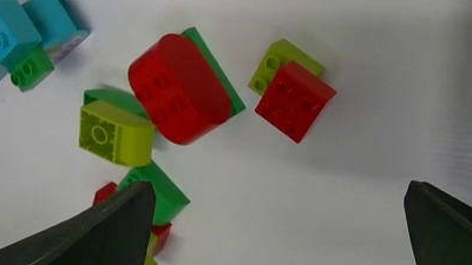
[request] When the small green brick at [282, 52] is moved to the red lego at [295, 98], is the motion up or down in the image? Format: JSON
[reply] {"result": "down"}
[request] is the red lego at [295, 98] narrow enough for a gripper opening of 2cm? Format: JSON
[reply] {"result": false}
